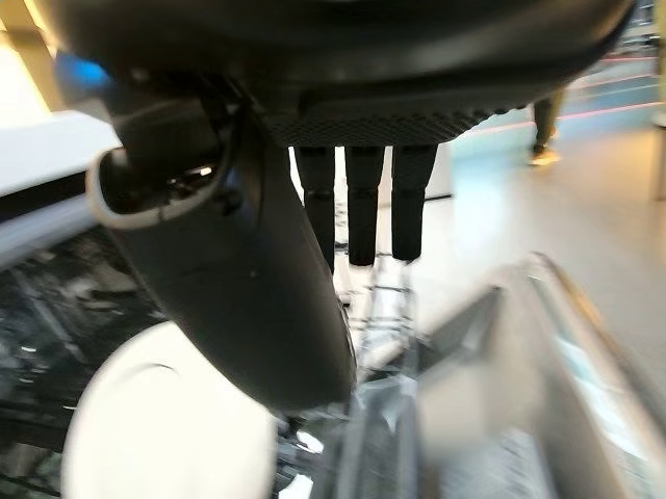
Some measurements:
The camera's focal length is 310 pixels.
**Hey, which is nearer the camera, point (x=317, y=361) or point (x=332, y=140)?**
point (x=332, y=140)

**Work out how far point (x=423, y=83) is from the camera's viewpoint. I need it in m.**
0.052

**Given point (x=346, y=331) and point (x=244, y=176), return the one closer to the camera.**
point (x=244, y=176)

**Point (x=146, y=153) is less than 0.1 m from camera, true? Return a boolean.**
True

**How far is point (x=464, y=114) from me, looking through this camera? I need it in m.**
0.061

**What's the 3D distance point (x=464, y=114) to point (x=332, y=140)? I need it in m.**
0.026

